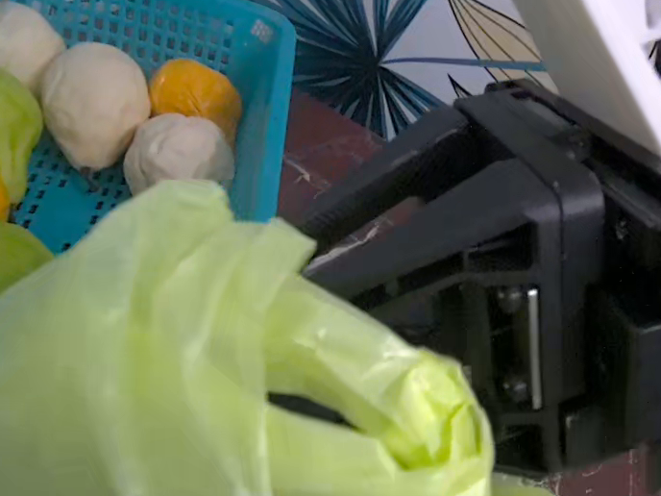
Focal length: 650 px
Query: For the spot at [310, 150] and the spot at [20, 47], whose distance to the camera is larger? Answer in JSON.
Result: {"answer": "spot at [310, 150]"}
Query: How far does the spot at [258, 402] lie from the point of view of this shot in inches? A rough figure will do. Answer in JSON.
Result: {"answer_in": 4}
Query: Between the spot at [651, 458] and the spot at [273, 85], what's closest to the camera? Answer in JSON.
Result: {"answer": "spot at [651, 458]"}
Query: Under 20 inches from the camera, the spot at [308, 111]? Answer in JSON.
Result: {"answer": false}
